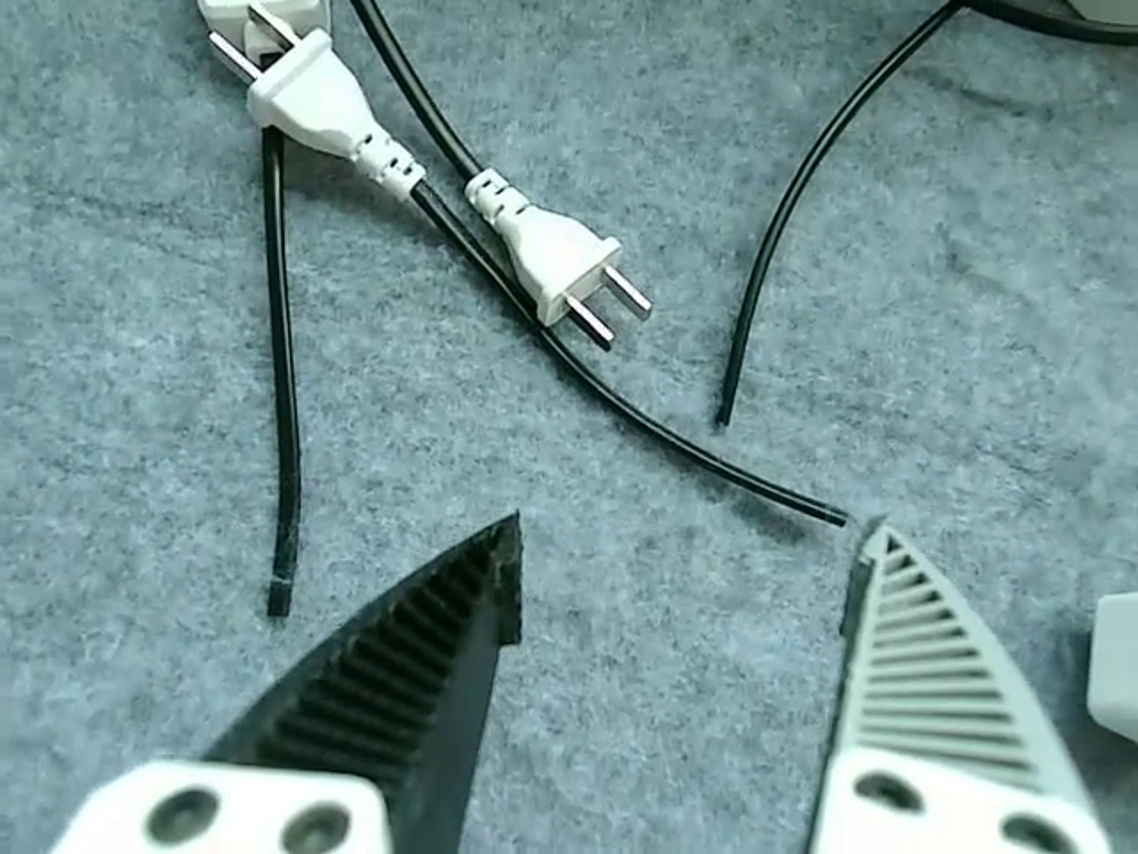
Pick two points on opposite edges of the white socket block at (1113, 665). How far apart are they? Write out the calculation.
Physical size ≈ 2.9 cm
Opposite edges: (1113, 596), (1113, 730)
Apparent size = 730 - 596 = 134 px
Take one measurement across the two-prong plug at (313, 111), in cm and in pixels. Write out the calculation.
Physical size ≈ 2.0 cm
Opposite edges: (285, 132), (356, 82)
Apparent size = sqrt((356 - 285)^2 + (132 - 82)^2) = 87 px
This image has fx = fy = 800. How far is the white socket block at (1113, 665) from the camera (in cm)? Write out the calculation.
Depth = focal length * physical size / apparent size = 800 * 2.9 / 134 = 17.3 cm
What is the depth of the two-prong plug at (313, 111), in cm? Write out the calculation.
Depth = focal length * physical size / apparent size = 800 * 2.0 / 87 = 18.4 cm
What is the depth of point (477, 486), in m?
0.19
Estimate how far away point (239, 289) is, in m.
0.19
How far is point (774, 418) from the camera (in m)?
0.19
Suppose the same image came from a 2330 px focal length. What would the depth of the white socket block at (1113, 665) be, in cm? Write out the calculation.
Depth = focal length * physical size / apparent size = 2330 * 2.9 / 134 = 50.4 cm
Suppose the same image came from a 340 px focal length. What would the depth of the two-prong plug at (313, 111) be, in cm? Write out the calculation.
Depth = focal length * physical size / apparent size = 340 * 2.0 / 87 = 7.8 cm
